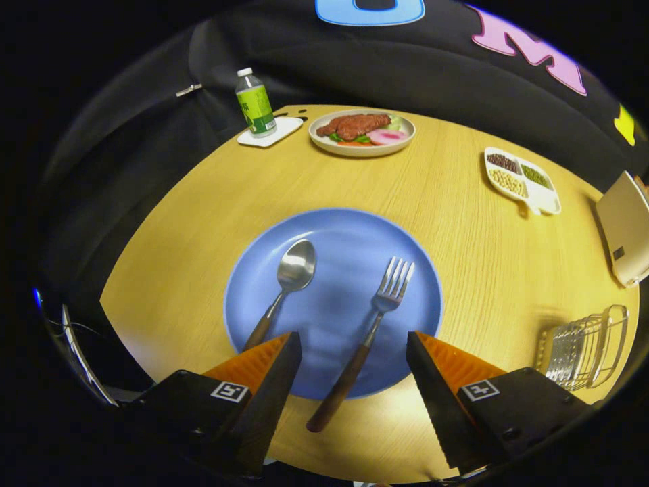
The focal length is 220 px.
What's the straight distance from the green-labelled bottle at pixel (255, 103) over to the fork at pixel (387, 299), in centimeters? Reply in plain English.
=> Taking depth into account, the green-labelled bottle at pixel (255, 103) and the fork at pixel (387, 299) are 50.0 cm apart.
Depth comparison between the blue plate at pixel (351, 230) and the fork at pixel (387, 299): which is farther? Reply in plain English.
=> Of the blue plate at pixel (351, 230) and the fork at pixel (387, 299), the one sitting further away is the blue plate.
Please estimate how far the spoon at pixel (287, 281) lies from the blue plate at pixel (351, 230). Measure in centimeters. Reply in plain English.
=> The estimated distance from the blue plate at pixel (351, 230) to the spoon at pixel (287, 281) is 9.4 cm.
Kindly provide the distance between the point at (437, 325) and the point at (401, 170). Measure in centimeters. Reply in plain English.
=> A string stretched from the point at (437, 325) to the point at (401, 170) would measure 26.7 cm.
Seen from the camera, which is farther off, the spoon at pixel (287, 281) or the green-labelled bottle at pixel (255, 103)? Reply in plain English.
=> Given the spoon at pixel (287, 281) and the green-labelled bottle at pixel (255, 103), the farther one from the lens is the green-labelled bottle.
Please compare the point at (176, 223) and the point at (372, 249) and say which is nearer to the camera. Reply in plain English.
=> Of the point at (176, 223) and the point at (372, 249), the one in front from the camera's view is the point at (372, 249).
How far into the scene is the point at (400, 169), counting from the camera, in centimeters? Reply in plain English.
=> Measured from the camera, the point at (400, 169) is 31.9 cm away.
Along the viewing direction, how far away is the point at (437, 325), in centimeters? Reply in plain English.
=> Seen from the camera, the point at (437, 325) lies at a depth of 15.5 cm.
